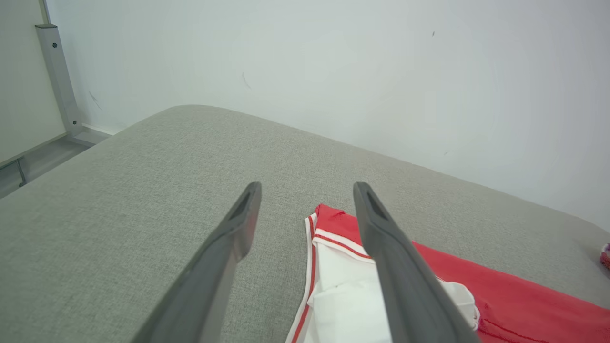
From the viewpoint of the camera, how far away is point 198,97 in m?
0.632

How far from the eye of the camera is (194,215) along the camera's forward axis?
22.4 cm

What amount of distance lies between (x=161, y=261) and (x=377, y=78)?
54.8cm

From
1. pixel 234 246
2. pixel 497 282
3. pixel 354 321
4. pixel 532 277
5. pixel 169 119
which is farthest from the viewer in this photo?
pixel 169 119

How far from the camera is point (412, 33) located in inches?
19.61

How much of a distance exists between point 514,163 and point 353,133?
1.484 feet

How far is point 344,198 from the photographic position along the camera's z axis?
0.292 metres

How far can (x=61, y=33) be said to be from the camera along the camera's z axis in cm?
59.2

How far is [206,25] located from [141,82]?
0.844ft

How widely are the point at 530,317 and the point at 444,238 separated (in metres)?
0.102

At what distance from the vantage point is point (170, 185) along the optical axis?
0.820 feet

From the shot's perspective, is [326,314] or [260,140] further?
[260,140]

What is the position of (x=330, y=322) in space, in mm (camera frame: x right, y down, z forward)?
(20, 112, 162)

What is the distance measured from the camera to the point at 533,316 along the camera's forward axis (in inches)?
8.21

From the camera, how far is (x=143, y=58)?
59.7cm

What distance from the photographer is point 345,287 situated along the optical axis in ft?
0.588

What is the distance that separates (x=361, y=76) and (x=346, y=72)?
3.8 cm

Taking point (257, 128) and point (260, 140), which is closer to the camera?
point (260, 140)

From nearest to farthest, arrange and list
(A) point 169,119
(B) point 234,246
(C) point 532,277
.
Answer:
(B) point 234,246 → (C) point 532,277 → (A) point 169,119

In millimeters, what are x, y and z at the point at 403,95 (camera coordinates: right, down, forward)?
(246, -171, 563)

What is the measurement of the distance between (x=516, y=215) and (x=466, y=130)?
27.2 centimetres

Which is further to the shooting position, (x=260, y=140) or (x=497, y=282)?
(x=260, y=140)

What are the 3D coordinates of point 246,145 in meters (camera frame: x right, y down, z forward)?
(-0.085, -0.029, 0.348)
